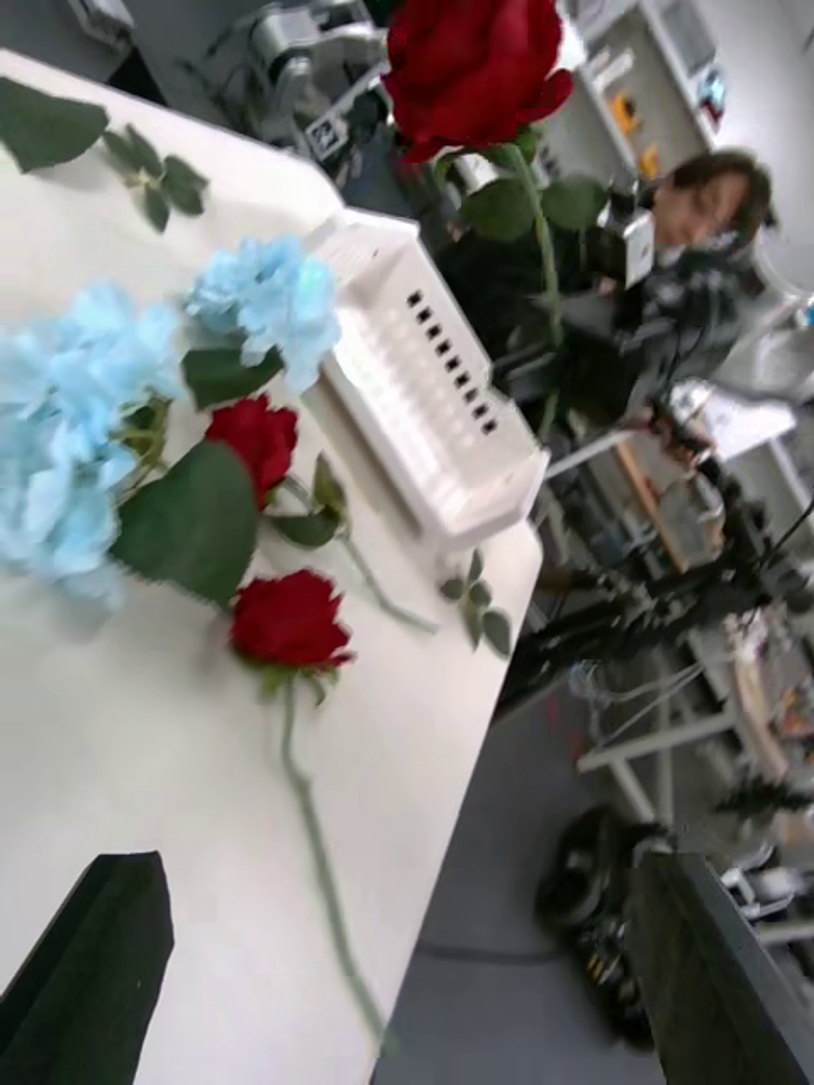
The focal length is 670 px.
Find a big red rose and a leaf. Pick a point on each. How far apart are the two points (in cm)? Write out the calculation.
Big red rose: at (297, 619), depth ≈ 43.0 cm
Leaf: at (33, 129), depth ≈ 48.5 cm
Difference across the image ≈ 41.0 cm
Depth difference = 48.5 - 43.0 = 5.5 cm
Total distance = √(difference across the image² + depth difference²) = √(41.0² + 5.5²) = 41.4 cm
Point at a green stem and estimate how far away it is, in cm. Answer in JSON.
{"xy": [301, 785], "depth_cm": 44.1}
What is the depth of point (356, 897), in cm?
44.0
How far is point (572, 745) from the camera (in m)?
2.978
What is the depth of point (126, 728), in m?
0.355
